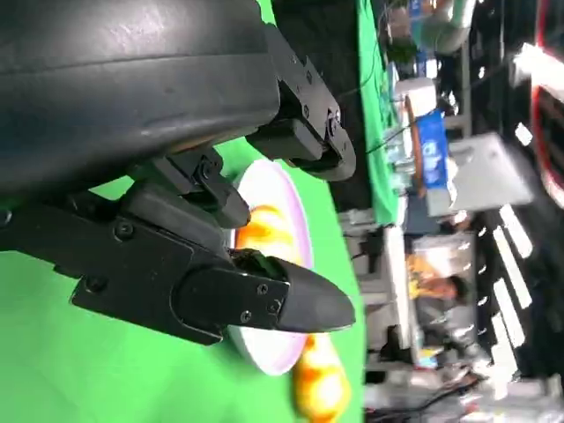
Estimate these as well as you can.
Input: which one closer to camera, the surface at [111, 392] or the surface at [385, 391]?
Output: the surface at [111, 392]
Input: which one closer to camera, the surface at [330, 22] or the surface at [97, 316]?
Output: the surface at [97, 316]
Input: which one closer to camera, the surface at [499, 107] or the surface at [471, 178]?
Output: the surface at [471, 178]
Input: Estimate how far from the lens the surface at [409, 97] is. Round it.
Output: 1.2 m
